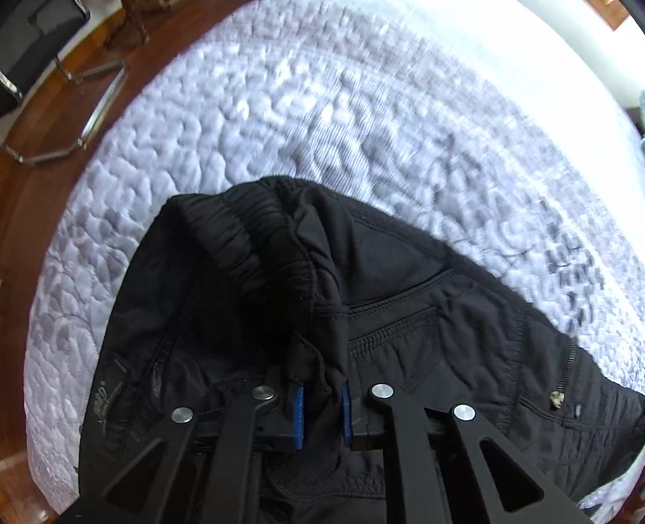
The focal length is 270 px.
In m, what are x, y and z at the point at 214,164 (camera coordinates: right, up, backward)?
(-0.089, 0.081, -0.200)

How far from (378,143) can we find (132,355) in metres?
0.248

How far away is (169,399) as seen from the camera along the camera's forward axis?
0.115 m

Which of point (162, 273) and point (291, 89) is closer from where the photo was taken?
point (162, 273)

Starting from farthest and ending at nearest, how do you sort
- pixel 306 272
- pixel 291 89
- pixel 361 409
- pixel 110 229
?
pixel 291 89
pixel 110 229
pixel 306 272
pixel 361 409

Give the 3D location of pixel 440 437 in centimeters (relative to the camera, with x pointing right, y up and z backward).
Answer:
(3.4, -4.9, -5.9)

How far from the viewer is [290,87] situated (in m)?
0.223

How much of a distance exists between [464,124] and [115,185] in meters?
0.362

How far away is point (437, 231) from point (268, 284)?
0.159 meters

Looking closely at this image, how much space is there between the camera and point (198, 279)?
0.135m

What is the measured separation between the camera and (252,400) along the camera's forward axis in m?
0.069

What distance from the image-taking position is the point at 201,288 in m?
0.135

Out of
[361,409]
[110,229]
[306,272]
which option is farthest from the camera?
[110,229]

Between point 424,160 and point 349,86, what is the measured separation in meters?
0.108

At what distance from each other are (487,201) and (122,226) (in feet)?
1.100

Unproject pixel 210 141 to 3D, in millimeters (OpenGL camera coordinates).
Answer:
(-97, 107, -204)

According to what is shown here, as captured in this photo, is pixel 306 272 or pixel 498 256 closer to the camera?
pixel 306 272

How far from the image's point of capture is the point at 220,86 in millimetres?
216

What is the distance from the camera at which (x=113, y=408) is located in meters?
0.106

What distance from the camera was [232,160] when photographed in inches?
7.97

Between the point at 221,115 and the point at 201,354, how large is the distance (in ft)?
0.669

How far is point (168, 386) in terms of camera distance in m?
0.118
